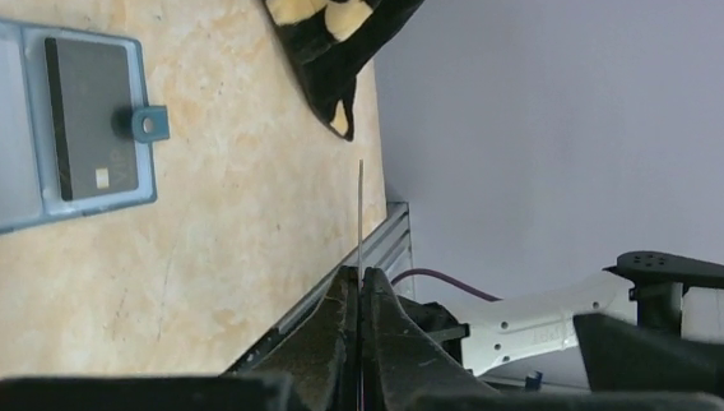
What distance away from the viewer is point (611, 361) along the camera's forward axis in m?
0.24

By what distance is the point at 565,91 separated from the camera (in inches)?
28.29

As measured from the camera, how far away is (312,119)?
0.57 meters

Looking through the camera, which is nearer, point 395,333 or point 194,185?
point 395,333

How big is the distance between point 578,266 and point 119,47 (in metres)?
0.67

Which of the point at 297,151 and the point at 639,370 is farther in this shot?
the point at 297,151

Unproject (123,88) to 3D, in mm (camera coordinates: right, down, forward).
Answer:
(-141, -69, 324)

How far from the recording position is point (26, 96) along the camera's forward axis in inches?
10.66

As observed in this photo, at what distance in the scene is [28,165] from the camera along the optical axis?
0.27 metres

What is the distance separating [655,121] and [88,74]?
0.65 m

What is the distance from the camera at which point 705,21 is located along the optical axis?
636 mm

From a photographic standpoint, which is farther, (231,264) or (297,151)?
(297,151)

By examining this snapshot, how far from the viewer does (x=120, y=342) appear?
0.34m

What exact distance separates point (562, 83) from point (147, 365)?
23.55 inches

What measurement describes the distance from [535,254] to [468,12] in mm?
355

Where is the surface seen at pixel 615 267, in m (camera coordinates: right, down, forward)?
(0.268, 0.066, 0.582)

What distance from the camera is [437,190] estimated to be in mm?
834

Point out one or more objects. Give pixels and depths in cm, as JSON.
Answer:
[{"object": "teal card holder", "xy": [1, 138], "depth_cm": 25.9}]
